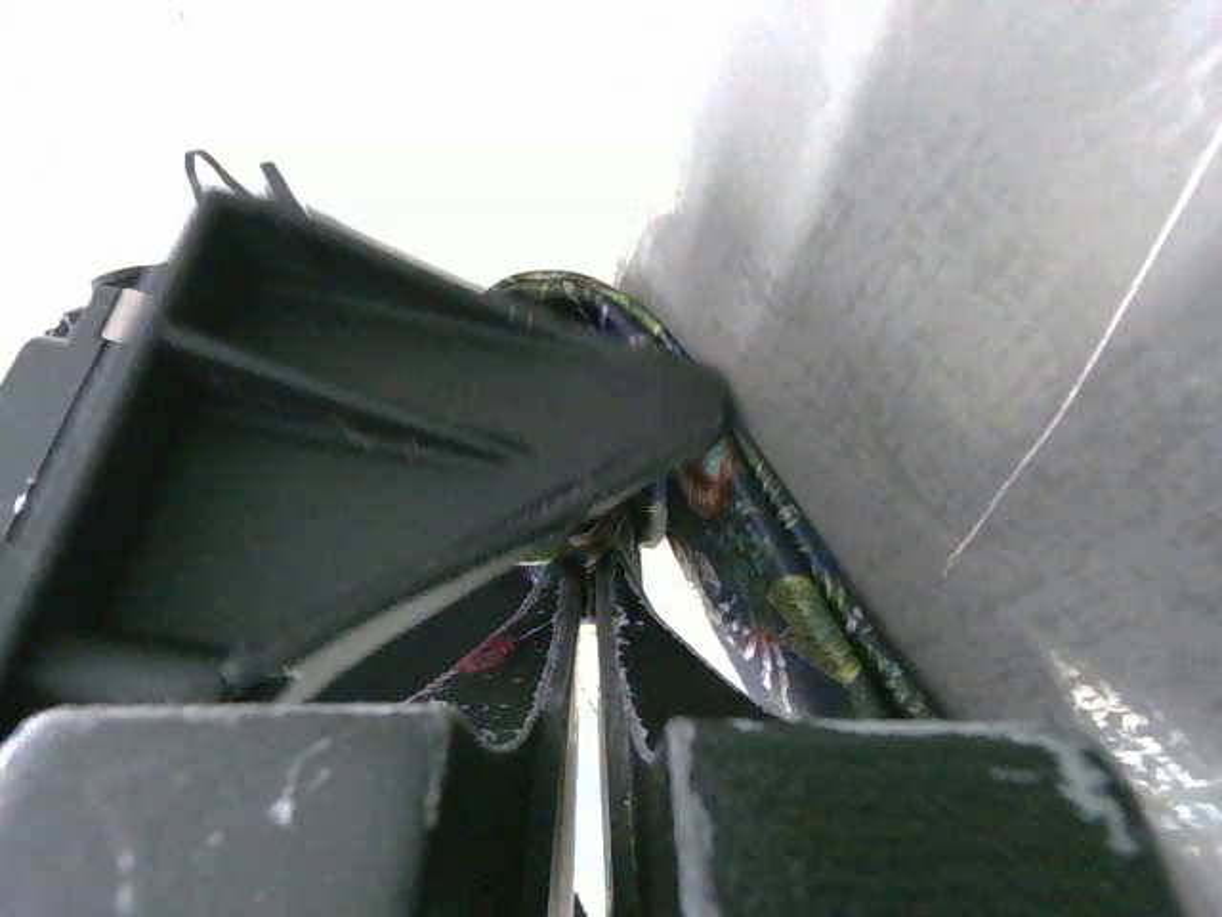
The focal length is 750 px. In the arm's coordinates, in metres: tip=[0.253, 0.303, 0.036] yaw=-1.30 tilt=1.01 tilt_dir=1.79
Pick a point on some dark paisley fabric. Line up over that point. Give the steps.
Dark paisley fabric: at (799, 639)
Going straight down, the gripper lands at: (655, 533)
Error right in the picture: about 0.039 m
Error up in the picture: about 0.013 m (measured in the arm's xy plane; from this camera angle, the point appears below the landing spot)
Picture right, in the arm's axes = (cos(yaw), sin(yaw)) = (cos(-1.30), sin(-1.30)) = (0.267, -0.964)
Picture up, in the arm's axes = (-sin(yaw), cos(yaw)) = (0.964, 0.267)
Move = error right * picture right + error up * picture up = 0.039 * (0.267, -0.964) + 0.013 * (0.964, 0.267) = (0.023, -0.034) m
Target = tip + move = (0.253, 0.303) + (0.023, -0.034) = (0.276, 0.269) m
Length of the move = sqrt(0.023^2 + (-0.034)^2) = 0.041 m
Already lined up (within 0.02 m)? 0.041 >= 0.02, so no
